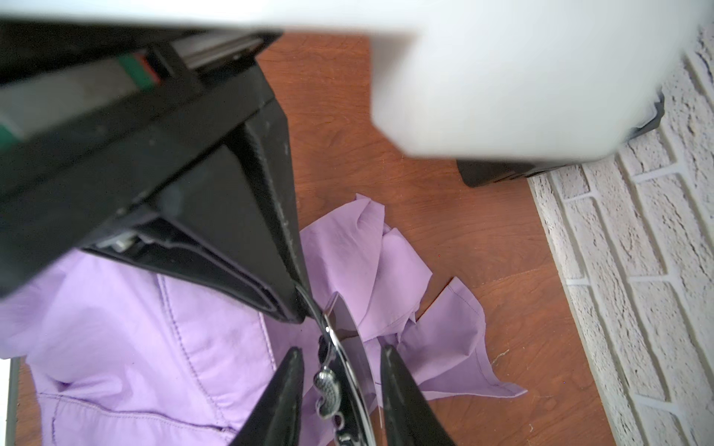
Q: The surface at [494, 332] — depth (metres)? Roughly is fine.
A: Approx. 0.37 metres.
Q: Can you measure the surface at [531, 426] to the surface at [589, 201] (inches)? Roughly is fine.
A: Approx. 13 inches.
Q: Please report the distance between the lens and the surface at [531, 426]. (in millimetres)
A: Approx. 356 millimetres.
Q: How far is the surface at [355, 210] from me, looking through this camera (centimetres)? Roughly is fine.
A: Approx. 33 centimetres.
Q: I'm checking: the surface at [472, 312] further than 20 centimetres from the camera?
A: Yes.
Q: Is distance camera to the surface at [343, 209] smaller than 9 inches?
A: No.
